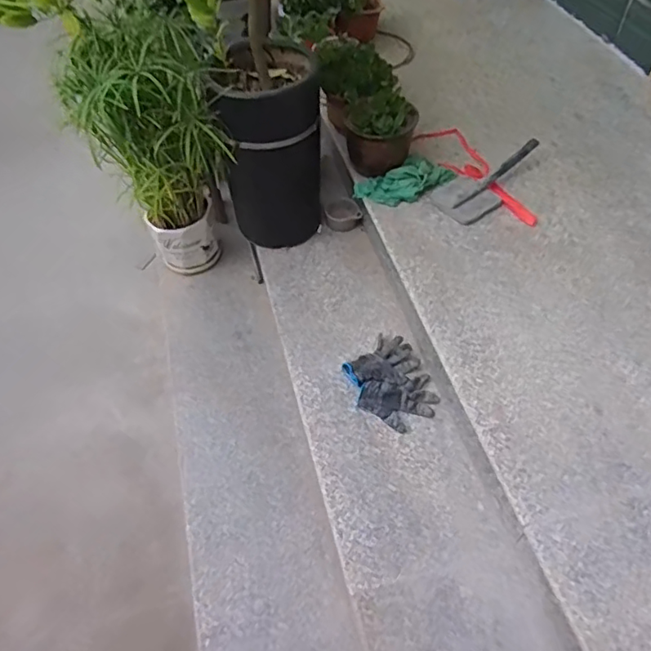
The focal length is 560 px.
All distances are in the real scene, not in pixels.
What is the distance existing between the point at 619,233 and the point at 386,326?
0.641m

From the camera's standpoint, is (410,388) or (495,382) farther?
(410,388)

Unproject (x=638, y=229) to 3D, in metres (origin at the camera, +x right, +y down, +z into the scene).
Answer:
(0.804, -0.248, 1.434)

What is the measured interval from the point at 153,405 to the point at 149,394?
0.156 ft

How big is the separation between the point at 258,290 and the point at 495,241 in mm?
709

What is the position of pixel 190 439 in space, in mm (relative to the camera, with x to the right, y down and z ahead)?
(-344, 290, 1416)

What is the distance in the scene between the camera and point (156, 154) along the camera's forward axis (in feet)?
4.448

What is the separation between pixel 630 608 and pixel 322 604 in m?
0.585

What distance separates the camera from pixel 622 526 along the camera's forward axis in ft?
3.191

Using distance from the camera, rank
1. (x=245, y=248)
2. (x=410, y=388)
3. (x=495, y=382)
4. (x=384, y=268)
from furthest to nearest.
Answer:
(x=245, y=248) → (x=384, y=268) → (x=410, y=388) → (x=495, y=382)

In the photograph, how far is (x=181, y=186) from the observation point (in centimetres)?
146.3

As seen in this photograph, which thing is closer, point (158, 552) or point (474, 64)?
point (158, 552)

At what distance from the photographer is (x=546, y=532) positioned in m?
0.968

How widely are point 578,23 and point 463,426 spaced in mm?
1796

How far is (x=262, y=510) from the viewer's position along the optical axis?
1.312 m

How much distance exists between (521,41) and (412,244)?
114.1 cm

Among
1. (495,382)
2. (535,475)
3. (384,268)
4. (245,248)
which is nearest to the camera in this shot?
(535,475)

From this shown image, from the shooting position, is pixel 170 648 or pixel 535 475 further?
pixel 170 648

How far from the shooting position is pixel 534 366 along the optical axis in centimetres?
118.5

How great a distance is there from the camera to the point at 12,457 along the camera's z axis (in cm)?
157.8

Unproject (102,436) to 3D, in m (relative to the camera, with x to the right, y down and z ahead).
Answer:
(-0.636, 0.316, 1.579)

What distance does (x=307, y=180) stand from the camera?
5.016 feet

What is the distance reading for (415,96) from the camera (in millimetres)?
1903
